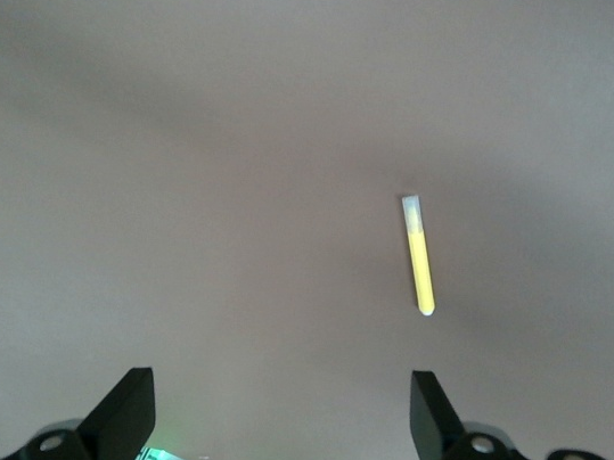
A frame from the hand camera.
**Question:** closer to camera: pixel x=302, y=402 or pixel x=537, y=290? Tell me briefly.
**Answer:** That's pixel x=537, y=290.

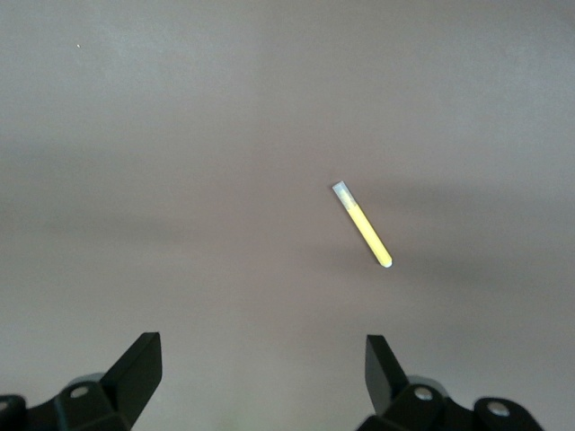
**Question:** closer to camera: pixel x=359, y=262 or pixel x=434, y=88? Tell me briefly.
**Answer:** That's pixel x=434, y=88.

